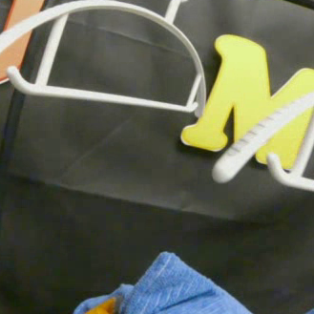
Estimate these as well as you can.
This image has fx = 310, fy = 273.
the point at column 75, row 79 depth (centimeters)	51.8
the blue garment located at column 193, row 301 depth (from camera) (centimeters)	11.6
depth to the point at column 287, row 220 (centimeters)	74.6
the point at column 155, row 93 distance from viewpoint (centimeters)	56.3
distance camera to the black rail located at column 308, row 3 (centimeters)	21.3
